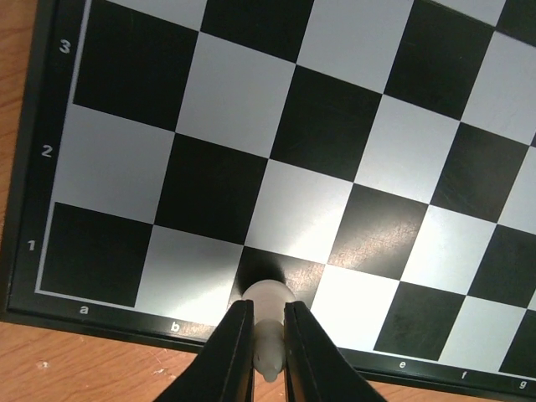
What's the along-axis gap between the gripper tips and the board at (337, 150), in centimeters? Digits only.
3.8
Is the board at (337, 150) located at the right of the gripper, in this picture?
yes
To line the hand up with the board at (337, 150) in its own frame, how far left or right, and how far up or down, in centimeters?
right 2.3, up 4.0
